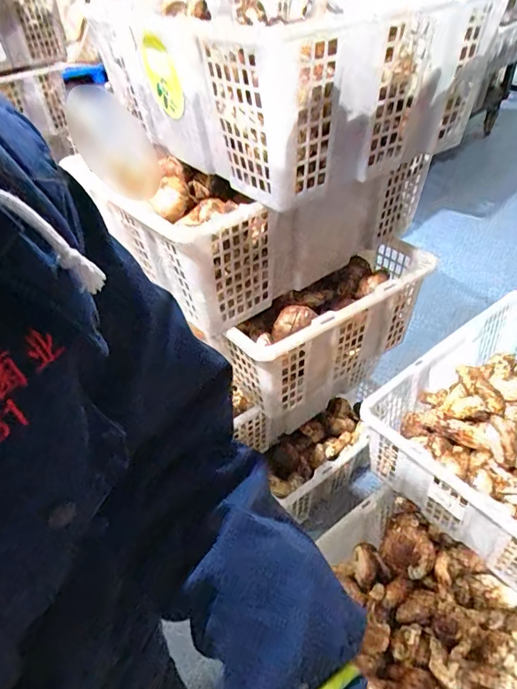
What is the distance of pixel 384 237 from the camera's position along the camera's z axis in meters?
0.76

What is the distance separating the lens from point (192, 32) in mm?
473

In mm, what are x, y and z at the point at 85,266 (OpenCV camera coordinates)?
(-77, -35, 208)

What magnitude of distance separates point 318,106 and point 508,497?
22.36 inches

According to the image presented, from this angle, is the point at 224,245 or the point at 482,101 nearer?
the point at 224,245

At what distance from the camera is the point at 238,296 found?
603mm

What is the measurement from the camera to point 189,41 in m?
0.48

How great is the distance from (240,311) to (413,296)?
294mm

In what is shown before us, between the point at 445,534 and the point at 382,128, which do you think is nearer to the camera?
the point at 382,128

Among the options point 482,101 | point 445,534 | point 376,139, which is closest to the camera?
point 376,139

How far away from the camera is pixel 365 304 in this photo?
0.65 m

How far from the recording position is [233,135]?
19.55 inches

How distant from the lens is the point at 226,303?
596mm

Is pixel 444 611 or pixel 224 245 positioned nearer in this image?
pixel 224 245

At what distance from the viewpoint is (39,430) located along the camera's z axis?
8.70 inches

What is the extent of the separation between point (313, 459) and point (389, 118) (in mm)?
587

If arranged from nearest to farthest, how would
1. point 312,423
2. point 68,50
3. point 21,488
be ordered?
point 21,488 → point 312,423 → point 68,50

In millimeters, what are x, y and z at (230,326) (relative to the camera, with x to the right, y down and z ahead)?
(-38, -24, 623)

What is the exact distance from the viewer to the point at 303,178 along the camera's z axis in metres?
0.49

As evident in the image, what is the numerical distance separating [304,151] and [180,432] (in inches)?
12.08

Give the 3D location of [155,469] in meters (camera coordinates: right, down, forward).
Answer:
(-0.076, 0.093, 0.337)

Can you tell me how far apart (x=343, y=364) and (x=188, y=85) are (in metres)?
0.44

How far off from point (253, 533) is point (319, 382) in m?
0.45
